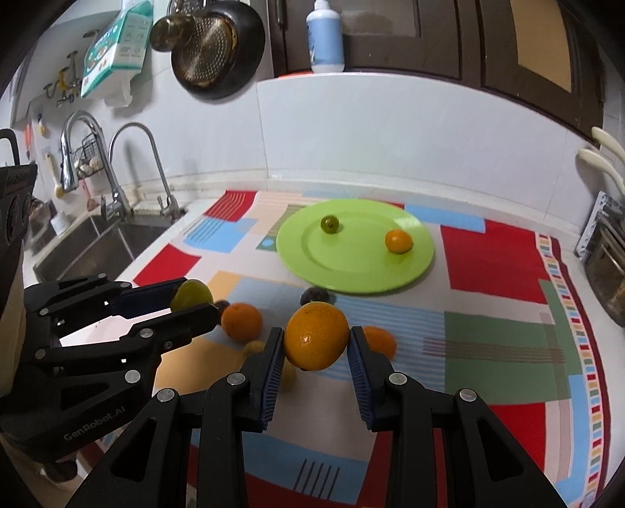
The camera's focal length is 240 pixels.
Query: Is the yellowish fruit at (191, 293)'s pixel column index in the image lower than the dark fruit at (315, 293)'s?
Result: yes
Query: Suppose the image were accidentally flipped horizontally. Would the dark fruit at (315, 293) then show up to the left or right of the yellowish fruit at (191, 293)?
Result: left
